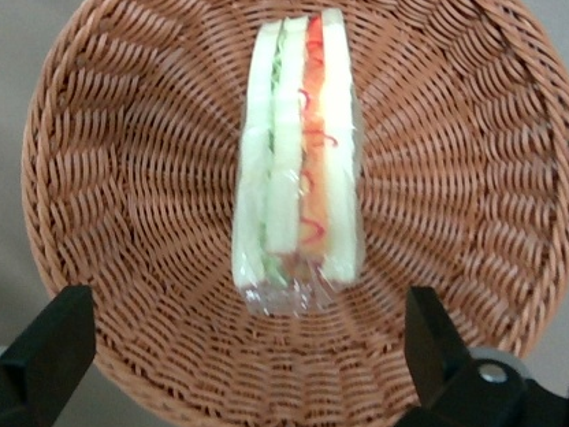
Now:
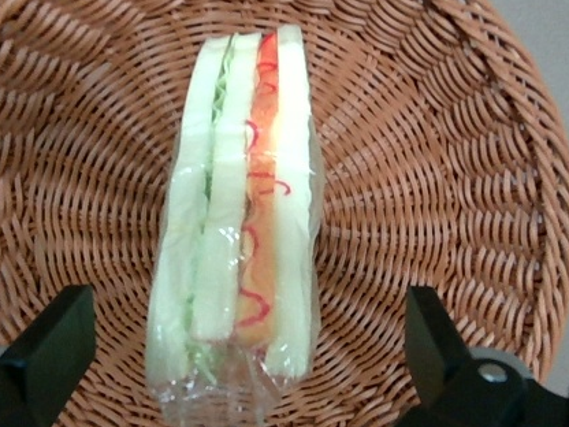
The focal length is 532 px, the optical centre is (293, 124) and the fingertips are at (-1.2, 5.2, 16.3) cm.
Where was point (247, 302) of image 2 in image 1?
[307, 227]
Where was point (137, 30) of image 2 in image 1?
[204, 19]
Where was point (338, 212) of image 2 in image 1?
[379, 166]
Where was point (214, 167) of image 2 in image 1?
[275, 127]
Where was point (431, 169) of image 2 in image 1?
[460, 127]
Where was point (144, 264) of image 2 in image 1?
[217, 215]
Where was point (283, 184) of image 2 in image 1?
[331, 138]
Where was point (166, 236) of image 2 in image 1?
[241, 179]
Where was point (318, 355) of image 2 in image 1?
[365, 286]
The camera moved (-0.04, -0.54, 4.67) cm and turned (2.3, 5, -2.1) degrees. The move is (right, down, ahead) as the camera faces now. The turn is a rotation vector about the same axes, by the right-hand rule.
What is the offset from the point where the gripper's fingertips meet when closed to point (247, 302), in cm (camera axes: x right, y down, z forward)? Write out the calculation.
Same point in image 1: (307, 227)
Lens distortion: small
With the camera's turn undone = (307, 227) rotated by (-2.3, -5, 2.1) degrees = (256, 249)
Shift in y = 249 - 302 = -53 px
Pixels from centre = 249 - 124 = 125 px
Depth = (focal length * move down - pixels from centre * move ahead) / shift = (532 * (-0.54) - 125 * 4.67) / (-53) = (-287.28 - 583.75) / (-53) = -871.03 / (-53) = 16.4 cm
Right of the camera = (x - centre x) * depth / focal length = (247 - 293) * 16.4 / 532 = -1.4 cm
Down from the camera = (y - centre y) * depth / focal length = (302 - 124) * 16.4 / 532 = 5.5 cm
From the fingertips = (right, down, depth) - fingertips = (-1.4, 5.5, 16.4) - (-1.2, 5.2, 16.3) = (-0.2, 0.3, 0.1) cm
Would closing now pinch that exact spot? yes
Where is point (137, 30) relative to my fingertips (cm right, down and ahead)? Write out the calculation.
Same point in image 1: (204, 19)
Lens distortion: small
With the camera's turn undone = (204, 19) rotated by (-2.3, -5, 2.1) degrees = (160, 35)
Shift in x = 160 - 137 = 23 px
Pixels from centre = 160 - 293 = -133 px
Depth = (focal length * move right - pixels from centre * move ahead) / shift = (532 * (-0.04) - (-133) * 4.67) / 23 = (-21.28 - (-621.11)) / 23 = 599.83 / 23 = 26.1 cm
Right of the camera = (x - centre x) * depth / focal length = (137 - 293) * 26.1 / 532 = -7.7 cm
Down from the camera = (y - centre y) * depth / focal length = (30 - 124) * 26.1 / 532 = -4.6 cm
From the fingertips = (right, down, depth) - fingertips = (-7.7, -4.6, 26.1) - (-1.2, 5.2, 16.3) = (-6.5, -9.8, 9.8) cm
Would closing now pinch that exact spot? no
